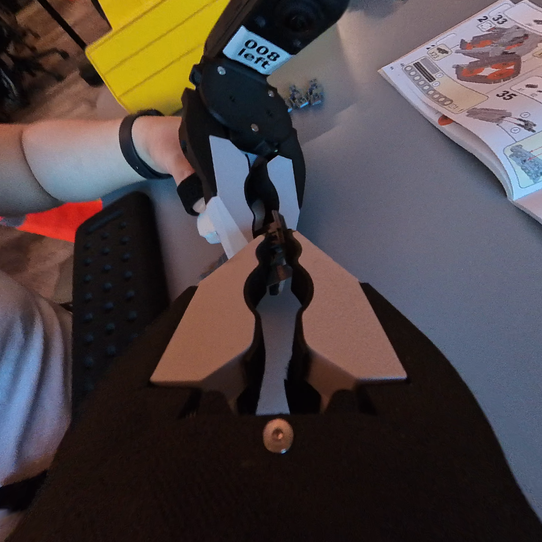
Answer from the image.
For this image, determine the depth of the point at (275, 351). 19.8 cm.
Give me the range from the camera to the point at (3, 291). 26.9 cm.
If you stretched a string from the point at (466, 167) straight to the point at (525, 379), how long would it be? 14.8 cm.
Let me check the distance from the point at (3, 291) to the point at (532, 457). 42.6 cm.
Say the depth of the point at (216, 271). 10.4 cm.
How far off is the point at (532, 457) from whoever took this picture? 13.1 cm.
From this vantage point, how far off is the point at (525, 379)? 14.0 cm.
